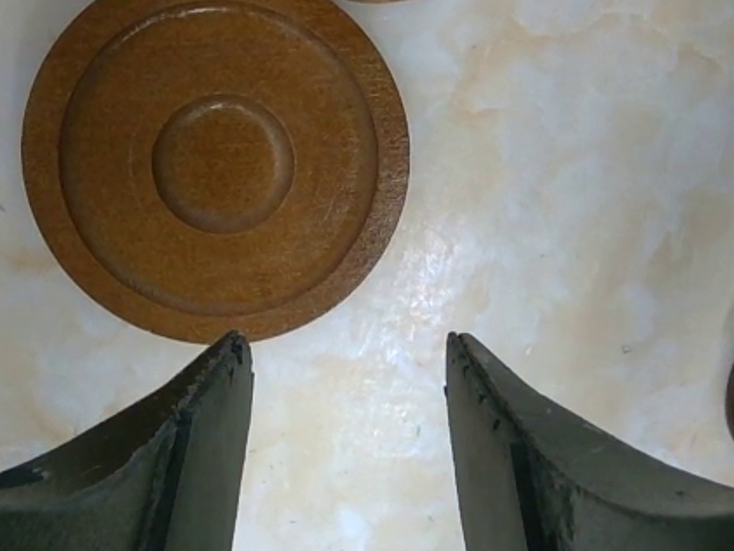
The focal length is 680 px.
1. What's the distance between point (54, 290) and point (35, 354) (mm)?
roughly 22 mm
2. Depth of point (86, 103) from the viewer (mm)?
roughly 182 mm
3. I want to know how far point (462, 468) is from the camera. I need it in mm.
roughly 131 mm
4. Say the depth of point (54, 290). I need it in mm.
roughly 202 mm
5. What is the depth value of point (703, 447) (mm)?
roughly 287 mm
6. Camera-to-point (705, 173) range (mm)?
roughly 250 mm
